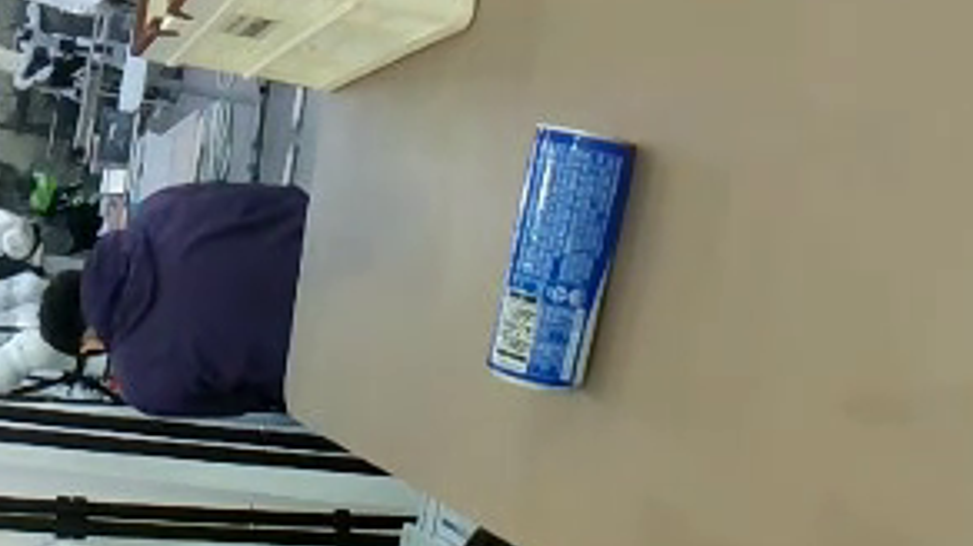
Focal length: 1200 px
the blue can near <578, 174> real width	5 centimeters
